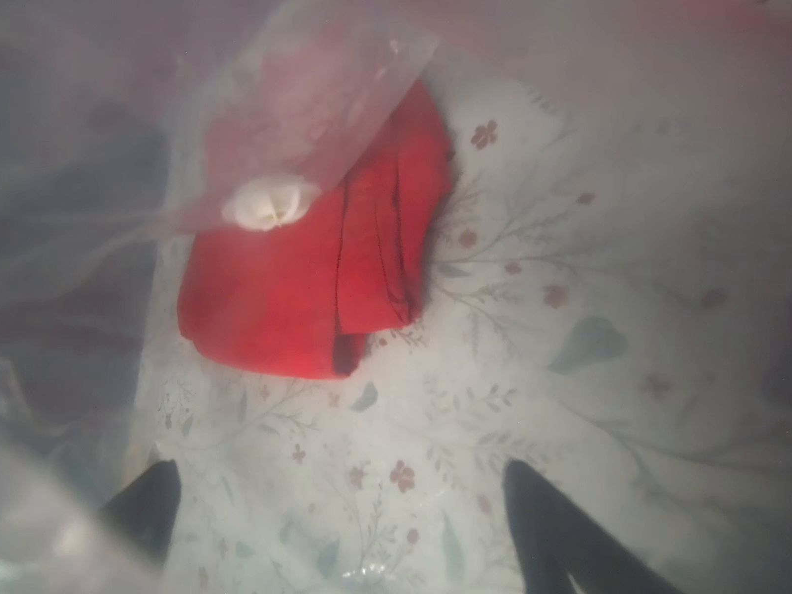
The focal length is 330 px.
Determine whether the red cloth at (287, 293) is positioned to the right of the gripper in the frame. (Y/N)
N.
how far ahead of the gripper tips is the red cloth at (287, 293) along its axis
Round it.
6 inches more.
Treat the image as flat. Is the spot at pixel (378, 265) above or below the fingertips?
In the image, the spot at pixel (378, 265) is above the fingertips.
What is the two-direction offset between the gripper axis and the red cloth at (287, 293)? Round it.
The gripper should go 2 inches left and 1 inch down.
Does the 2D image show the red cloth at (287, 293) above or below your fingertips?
In the 2D image, the red cloth at (287, 293) is above the fingertips.
